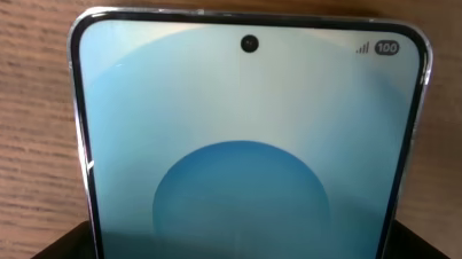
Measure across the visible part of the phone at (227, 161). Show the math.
Actual size ≈ 6.6 cm
Endpoints: (80, 161), (406, 161)
Size in the image = 406 − 80 = 326 px
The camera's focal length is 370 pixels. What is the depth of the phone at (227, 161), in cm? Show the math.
Depth = focal length × actual size / size in the image = 370 × 6.6 / 326 = 7.5 cm
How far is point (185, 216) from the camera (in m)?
0.077
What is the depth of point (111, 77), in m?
0.068
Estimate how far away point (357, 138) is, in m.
0.072
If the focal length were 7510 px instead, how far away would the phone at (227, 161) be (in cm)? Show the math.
Depth = focal length × actual size / size in the image = 7510 × 6.6 / 326 = 152.0 cm
